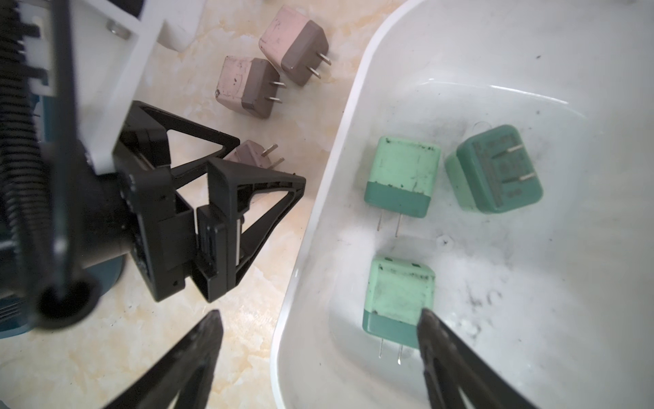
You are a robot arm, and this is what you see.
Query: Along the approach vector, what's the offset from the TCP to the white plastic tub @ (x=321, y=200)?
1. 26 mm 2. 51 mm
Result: 2
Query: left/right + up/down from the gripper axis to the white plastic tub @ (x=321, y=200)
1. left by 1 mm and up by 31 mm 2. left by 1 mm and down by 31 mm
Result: 1
